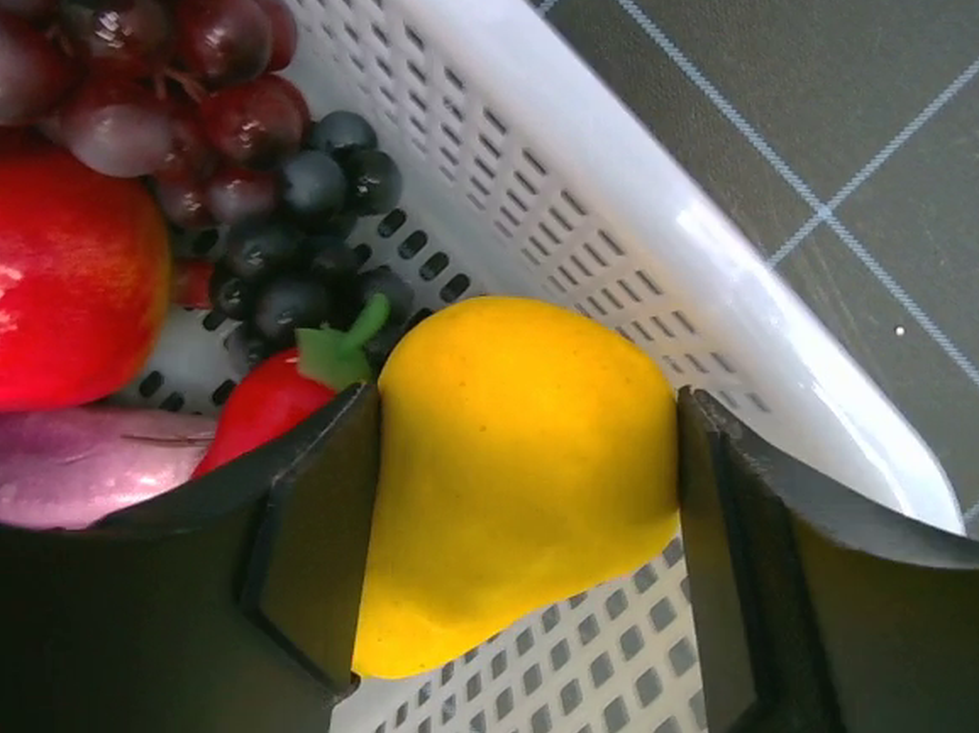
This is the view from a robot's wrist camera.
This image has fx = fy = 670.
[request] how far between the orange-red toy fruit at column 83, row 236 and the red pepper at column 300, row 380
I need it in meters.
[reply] 0.057 meters
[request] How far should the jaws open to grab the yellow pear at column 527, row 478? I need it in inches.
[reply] 2.2 inches
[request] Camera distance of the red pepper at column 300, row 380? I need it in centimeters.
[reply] 15.9 centimeters
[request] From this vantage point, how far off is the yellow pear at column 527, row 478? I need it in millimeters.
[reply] 118 millimeters
